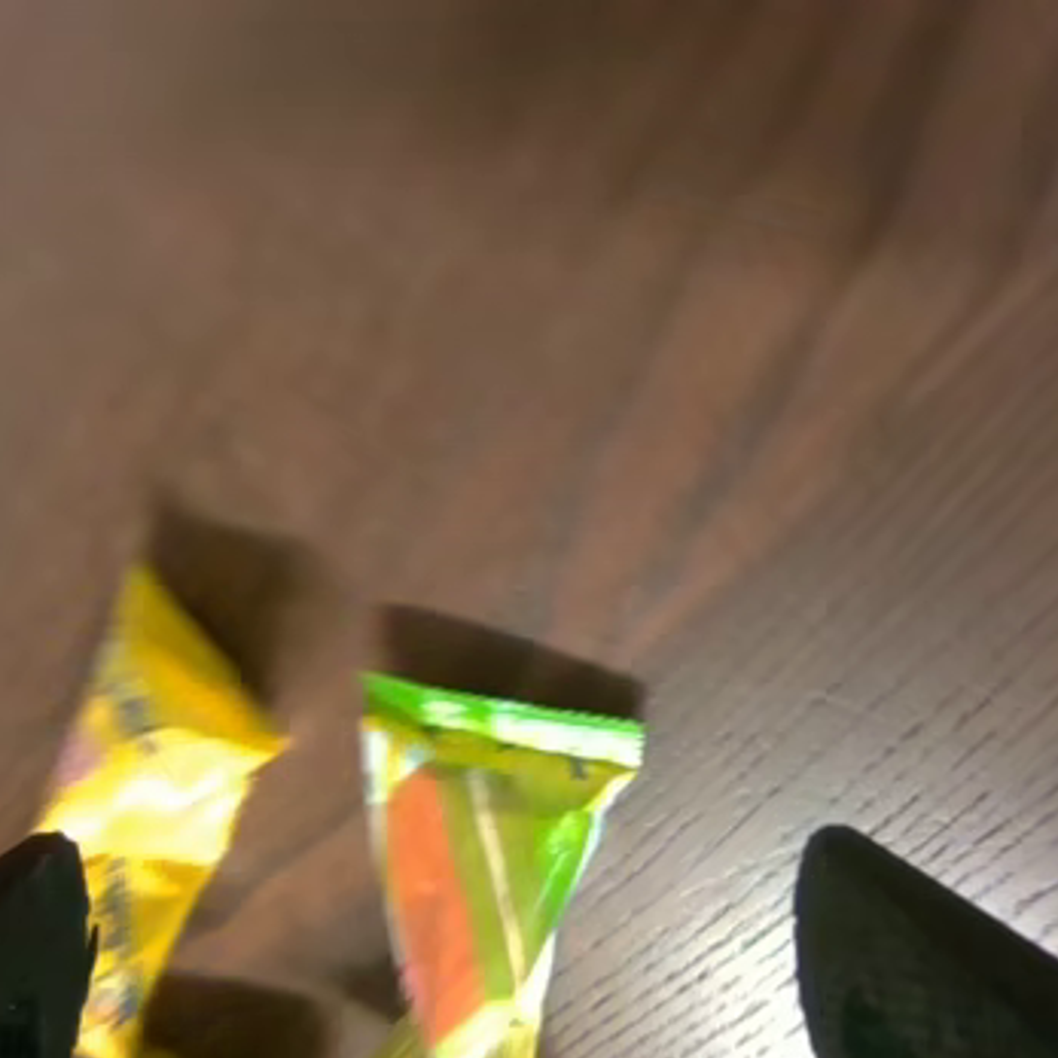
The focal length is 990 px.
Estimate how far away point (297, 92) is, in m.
0.203
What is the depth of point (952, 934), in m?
0.072
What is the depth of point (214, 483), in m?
0.227
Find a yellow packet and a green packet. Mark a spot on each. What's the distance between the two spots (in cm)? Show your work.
Yellow packet: pixel (169, 748), depth ~ 20.9 cm
Green packet: pixel (501, 775), depth ~ 19.4 cm
Difference across the image ~ 6.9 cm
Depth difference = 20.9 - 19.4 = 1.5 cm
Straight-line distance = sqrt(difference across the image**2 + depth difference**2) = sqrt(6.9**2 + 1.5**2) = 7.1 cm
